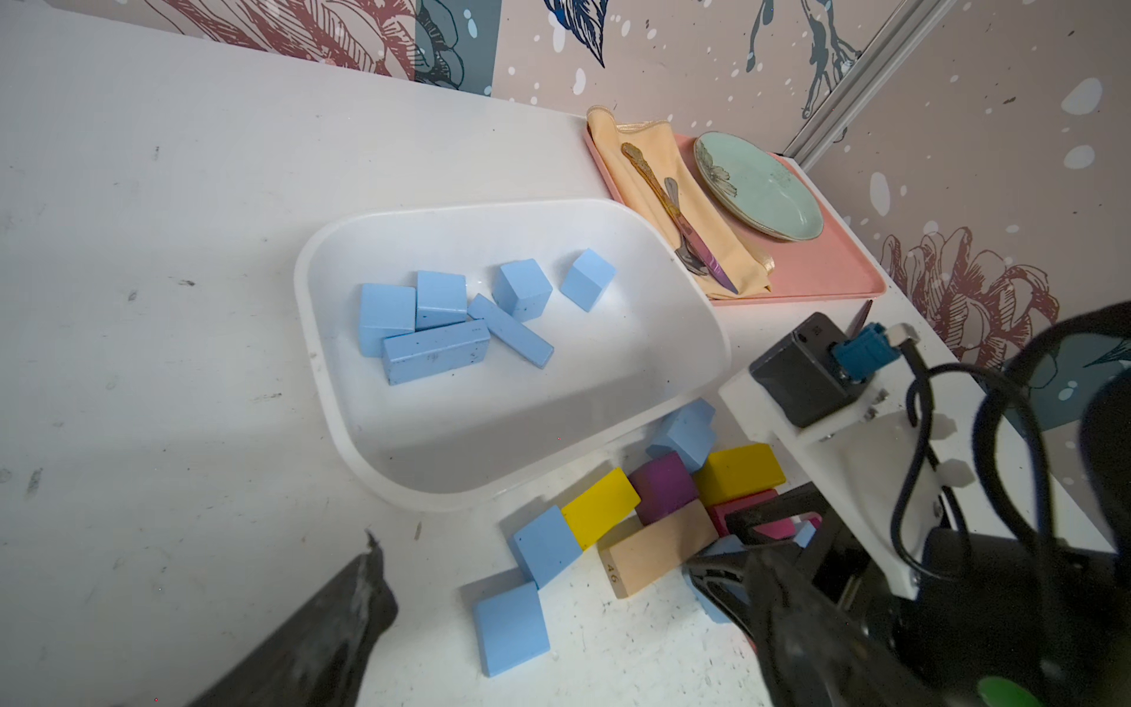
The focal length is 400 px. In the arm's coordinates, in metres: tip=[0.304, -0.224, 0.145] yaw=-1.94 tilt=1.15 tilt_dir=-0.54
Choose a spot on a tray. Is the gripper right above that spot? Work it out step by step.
Tray: pixel (343, 428)
Going straight down, the gripper lands at: (471, 618)
Offset right in the image ≈ -0.069 m
Offset up in the image ≈ 0.054 m
Image right, in the arm's axes = (cos(yaw), sin(yaw)) = (cos(-1.94), sin(-1.94)) = (-0.361, -0.933)
Image up, in the arm's axes = (-sin(yaw), cos(yaw)) = (0.933, -0.361)
Move = offset right × image right + offset up × image up = -0.069 × (-0.361, -0.933) + 0.054 × (0.933, -0.361) = (0.075, 0.045) m
Target = tip + move = (0.304, -0.224) + (0.075, 0.045) = (0.379, -0.179) m
Length of the move = √(0.075² + 0.045²) = 0.087 m
Lined up (within 0.02 m)? 0.087 ≥ 0.02, so no
